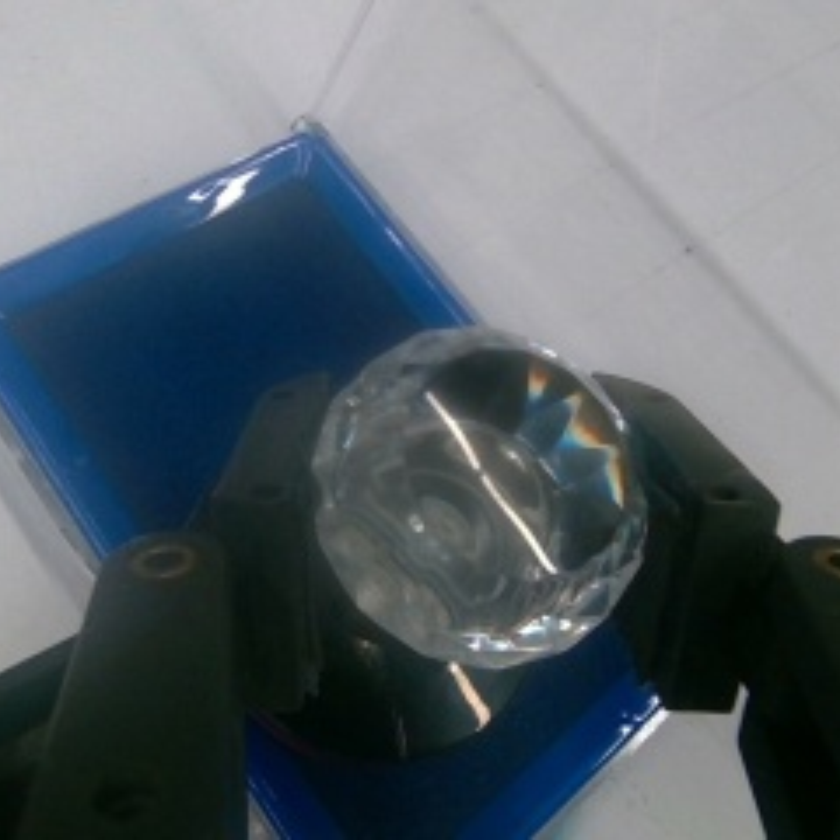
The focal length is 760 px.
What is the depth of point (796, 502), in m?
0.17
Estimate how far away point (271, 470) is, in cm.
8.2
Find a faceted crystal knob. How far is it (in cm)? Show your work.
Location: (484, 502)
Edges: (477, 330), (477, 663)
Size in the image = 663 - 330 = 333 px
Physical size ~ 3.7 cm
Depth = focal length * physical size / size in the image = 760 * 3.7 / 333 = 8.4 cm
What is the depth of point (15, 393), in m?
0.13
